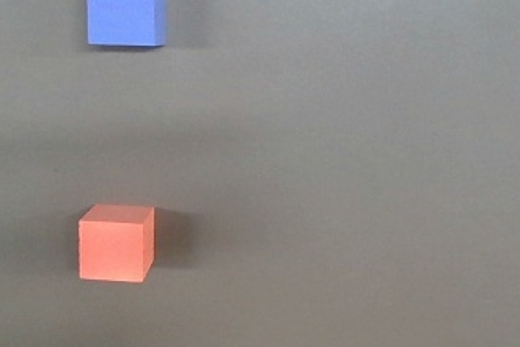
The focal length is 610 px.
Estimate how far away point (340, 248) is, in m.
0.657
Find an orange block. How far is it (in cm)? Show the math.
Location: (113, 231)
Edge pixels: (78, 241), (152, 244)
Span in the image = sqrt((152 - 78)^2 + (244 - 241)^2) = 74 px
Physical span: about 7.0 cm
Distance from the camera = focal length * physical span / span in the image = 610 * 7.0 / 74 = 57.7 cm
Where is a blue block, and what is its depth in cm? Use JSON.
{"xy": [124, 2], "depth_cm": 53.0}
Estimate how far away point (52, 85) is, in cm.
60.8
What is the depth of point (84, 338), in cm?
67.7
